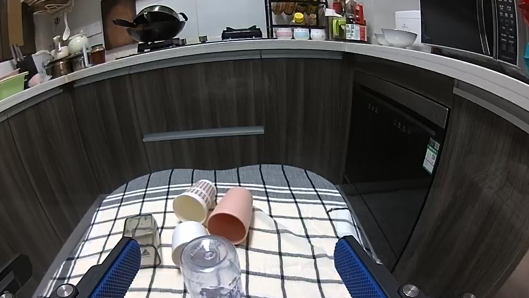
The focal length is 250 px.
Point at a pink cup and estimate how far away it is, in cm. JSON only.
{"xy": [230, 220], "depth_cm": 43.8}
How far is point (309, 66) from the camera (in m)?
0.95
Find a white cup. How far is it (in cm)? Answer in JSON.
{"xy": [186, 230], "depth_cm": 38.4}
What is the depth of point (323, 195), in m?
0.54
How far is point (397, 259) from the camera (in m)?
0.64
